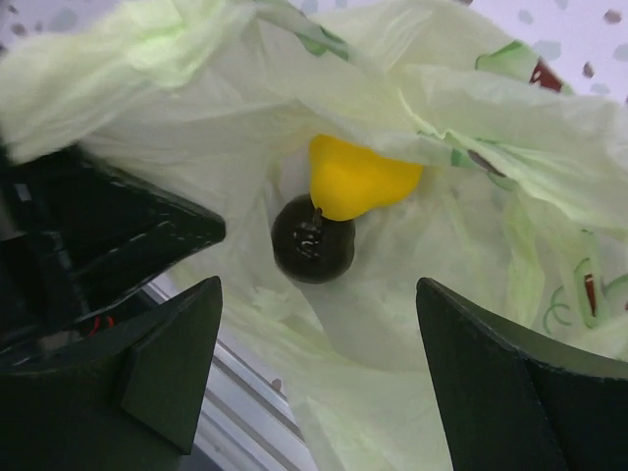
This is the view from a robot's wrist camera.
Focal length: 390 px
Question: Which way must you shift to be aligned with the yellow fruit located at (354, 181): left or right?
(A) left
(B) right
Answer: B

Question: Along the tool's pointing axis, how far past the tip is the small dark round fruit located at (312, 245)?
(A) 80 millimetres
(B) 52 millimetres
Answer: A

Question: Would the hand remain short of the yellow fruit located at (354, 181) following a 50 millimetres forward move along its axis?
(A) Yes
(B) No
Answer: A

